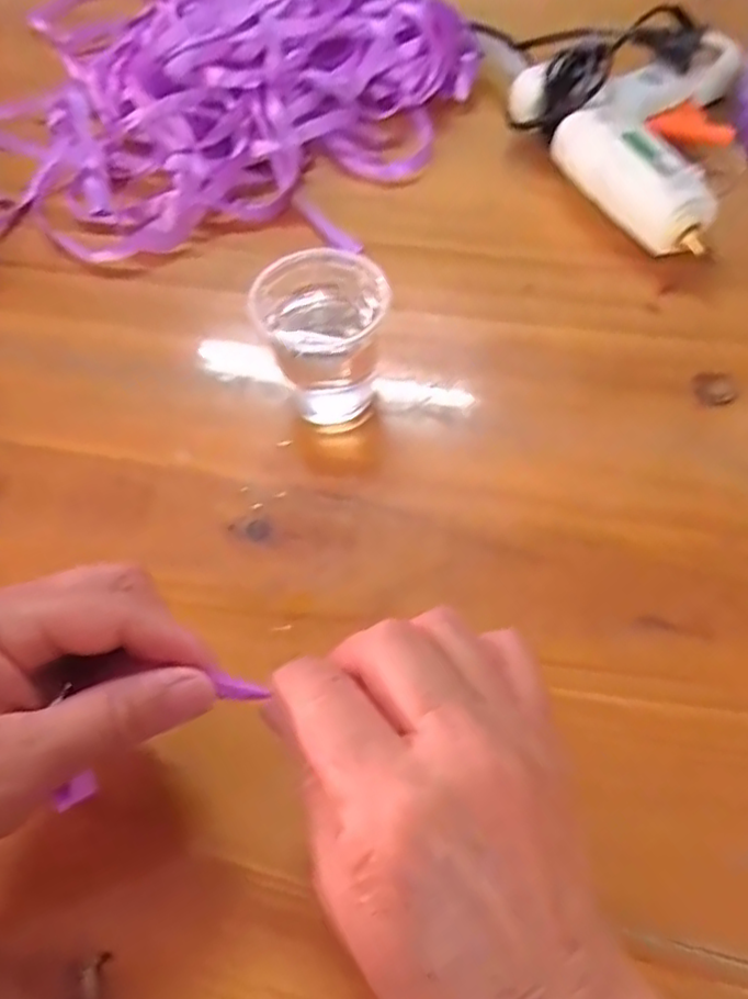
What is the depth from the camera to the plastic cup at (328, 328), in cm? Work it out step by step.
Edge pixels: (324, 246), (324, 429)
True size across the view ~ 9.0 cm
Apparent size = 429 - 246 = 183 px
Focal length ~ 700 px
Distance from the camera = focal length * true size / apparent size = 700 * 9.0 / 183 = 34.4 cm
